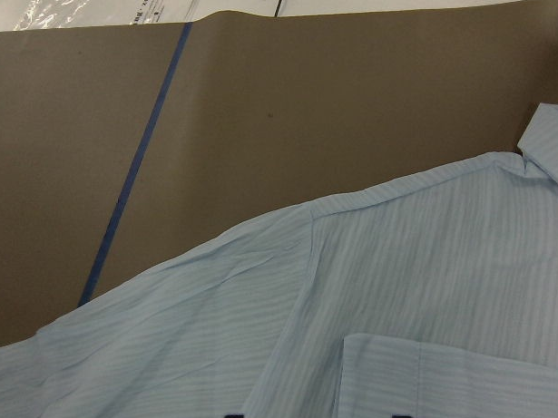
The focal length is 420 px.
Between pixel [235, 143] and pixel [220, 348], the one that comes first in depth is pixel [220, 348].
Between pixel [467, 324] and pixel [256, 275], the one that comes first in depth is pixel [467, 324].
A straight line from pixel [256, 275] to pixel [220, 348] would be six centimetres long.
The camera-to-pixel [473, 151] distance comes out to thirty-one centimetres.
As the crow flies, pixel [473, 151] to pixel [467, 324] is thirteen centimetres.
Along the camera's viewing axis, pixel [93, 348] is thirty-three centimetres out.
